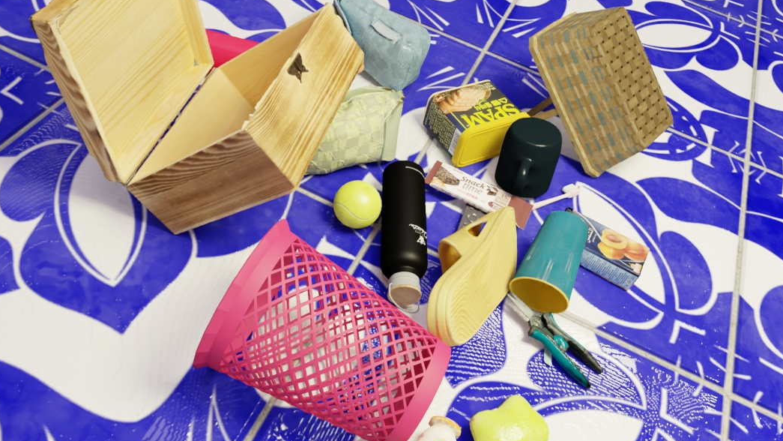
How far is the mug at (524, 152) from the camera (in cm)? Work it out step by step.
Edges: (540, 118), (515, 195)
True size parallel to the image plane ≈ 12.0 cm
Size in pixels = sqrt((540 - 515)^2 + (195 - 118)^2) = 81 px
Focal length ≈ 690 px
Distance = focal length * true size / size in pixels = 690 * 12.0 / 81 = 102.2 cm
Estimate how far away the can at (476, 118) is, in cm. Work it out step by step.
Edges: (432, 94), (499, 153)
True size parallel to the image plane ≈ 14.2 cm
Size in pixels = sqrt((499 - 432)^2 + (153 - 94)^2) = 89 px
Distance = focal length * true size / size in pixels = 690 * 14.2 / 89 = 110.1 cm
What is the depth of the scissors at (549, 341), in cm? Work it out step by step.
Edges: (507, 297), (588, 378)
True size parallel to the image plane ≈ 14.3 cm
Size in pixels = sqrt((588 - 507)^2 + (378 - 297)^2) = 115 px
Distance = focal length * true size / size in pixels = 690 * 14.3 / 115 = 85.8 cm
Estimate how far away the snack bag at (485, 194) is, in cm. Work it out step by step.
Edges: (429, 171), (528, 218)
True size parallel to the image plane ≈ 16.0 cm
Size in pixels = sqrt((528 - 429)^2 + (218 - 171)^2) = 110 px
Distance = focal length * true size / size in pixels = 690 * 16.0 / 110 = 100.4 cm
